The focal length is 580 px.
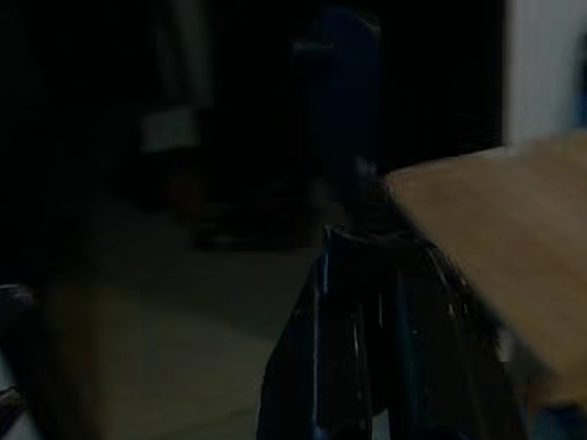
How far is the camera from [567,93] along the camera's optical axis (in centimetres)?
90.3

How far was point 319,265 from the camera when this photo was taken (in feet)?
0.291

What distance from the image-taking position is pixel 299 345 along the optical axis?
77mm

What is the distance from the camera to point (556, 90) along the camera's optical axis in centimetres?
89.7

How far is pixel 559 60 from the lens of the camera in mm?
872

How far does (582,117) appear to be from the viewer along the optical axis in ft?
2.989

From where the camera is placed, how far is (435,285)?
3.18 inches

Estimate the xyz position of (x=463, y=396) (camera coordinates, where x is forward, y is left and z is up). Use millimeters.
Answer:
(67, -20, -20)

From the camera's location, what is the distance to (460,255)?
416mm

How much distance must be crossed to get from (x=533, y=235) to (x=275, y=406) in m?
0.399

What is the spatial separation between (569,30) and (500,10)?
12.8 centimetres

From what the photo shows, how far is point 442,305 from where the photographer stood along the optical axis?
78 millimetres

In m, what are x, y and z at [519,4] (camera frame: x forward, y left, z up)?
(0.818, -0.338, 0.322)

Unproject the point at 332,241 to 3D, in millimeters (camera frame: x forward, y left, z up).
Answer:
(90, -6, -3)

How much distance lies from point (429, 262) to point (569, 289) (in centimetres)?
32.3
